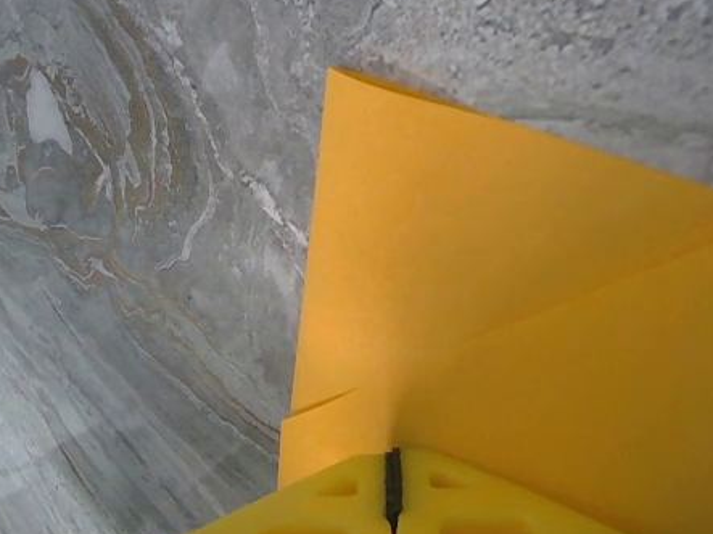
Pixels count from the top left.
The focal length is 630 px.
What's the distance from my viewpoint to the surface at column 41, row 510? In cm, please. Depth: 24.3cm.
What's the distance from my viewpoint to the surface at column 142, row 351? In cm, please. Depth: 14.6cm.
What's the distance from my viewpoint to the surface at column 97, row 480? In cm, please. Depth: 19.1cm.
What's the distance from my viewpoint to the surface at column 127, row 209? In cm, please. Depth: 13.3cm.
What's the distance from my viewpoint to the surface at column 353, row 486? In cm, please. Depth: 8.1cm.
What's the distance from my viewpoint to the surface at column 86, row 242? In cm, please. Depth: 15.0cm.
